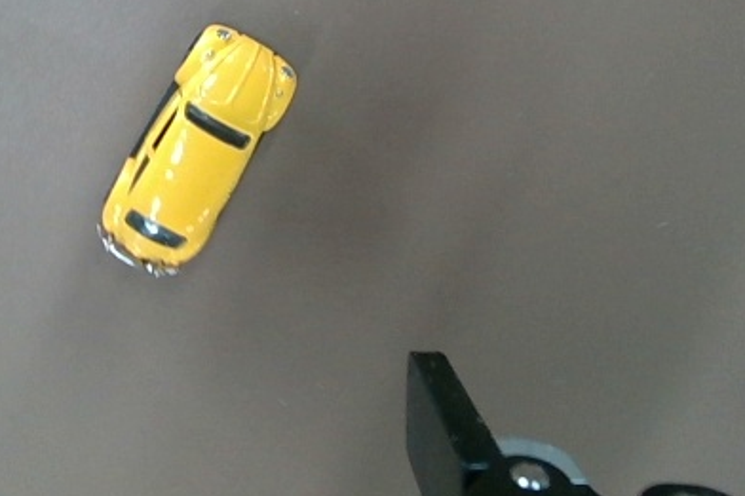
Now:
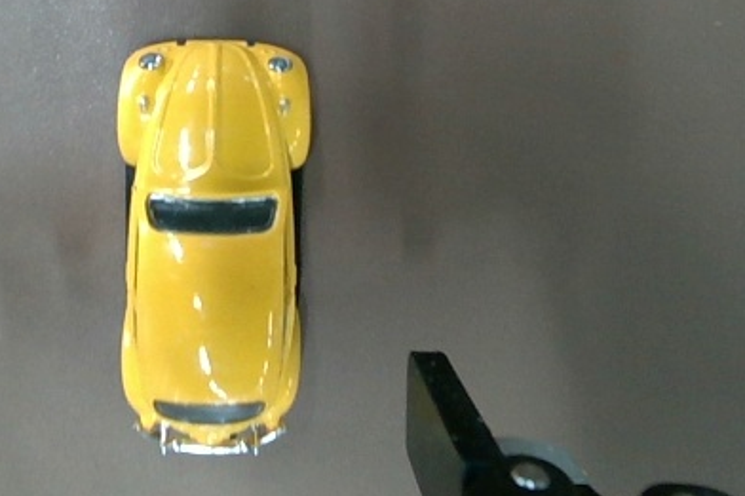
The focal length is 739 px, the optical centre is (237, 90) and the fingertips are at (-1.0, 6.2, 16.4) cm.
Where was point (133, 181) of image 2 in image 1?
[177, 92]
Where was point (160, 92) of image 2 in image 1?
[221, 53]
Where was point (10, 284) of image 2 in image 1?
[68, 111]
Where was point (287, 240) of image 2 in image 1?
[245, 161]
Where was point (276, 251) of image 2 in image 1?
[238, 162]
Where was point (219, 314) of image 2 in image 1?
[193, 179]
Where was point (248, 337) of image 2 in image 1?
[201, 199]
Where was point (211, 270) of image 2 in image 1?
[201, 155]
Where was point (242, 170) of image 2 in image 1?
[242, 114]
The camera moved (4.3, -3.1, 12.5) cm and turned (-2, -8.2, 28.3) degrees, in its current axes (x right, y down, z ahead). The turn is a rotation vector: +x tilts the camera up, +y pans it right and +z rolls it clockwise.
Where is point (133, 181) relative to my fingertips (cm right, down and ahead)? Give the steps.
Same point in image 1: (177, 92)
Lens distortion: small
Without the rotation = (177, 92) rotated by (2, 8.2, -28.3) degrees = (281, 70)
Disparity in x = 281 - 133 = 148 px
Pixels from centre = 281 - 237 = 44 px
Depth = (focal length * move right - pixels from centre * move ahead) / disparity = (739 * 4.3 - 44 * 12.5) / 148 = (3177.7 - 550) / 148 = 2627.7 / 148 = 17.8 cm
Right of the camera = (x - centre x) * depth / focal length = (133 - 237) * 17.8 / 739 = -2.5 cm
Down from the camera = (y - centre y) * depth / focal length = (181 - 90) * 17.8 / 739 = 2.2 cm
From the fingertips = (right, down, depth) - fingertips = (-2.5, 2.2, 17.8) - (-1.0, 6.2, 16.4) = (-1.5, -4.0, 1.4) cm
Between the fingers? no
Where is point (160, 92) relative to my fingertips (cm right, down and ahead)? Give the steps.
Same point in image 1: (221, 53)
Lens distortion: small
Without the rotation = (221, 53) rotated by (2, 8.2, -28.3) degrees = (301, 14)
Disparity in x = 301 - 160 = 141 px
Pixels from centre = 301 - 237 = 64 px
Depth = (focal length * move right - pixels from centre * move ahead) / disparity = (739 * 4.3 - 64 * 12.5) / 141 = (3177.7 - 800) / 141 = 2377.7 / 141 = 16.9 cm
Right of the camera = (x - centre x) * depth / focal length = (160 - 237) * 16.9 / 739 = -1.8 cm
Down from the camera = (y - centre y) * depth / focal length = (92 - 90) * 16.9 / 739 = 0.0 cm
From the fingertips = (right, down, depth) - fingertips = (-1.8, 0.0, 16.9) - (-1.0, 6.2, 16.4) = (-0.8, -6.2, 0.5) cm
Between the fingers? no
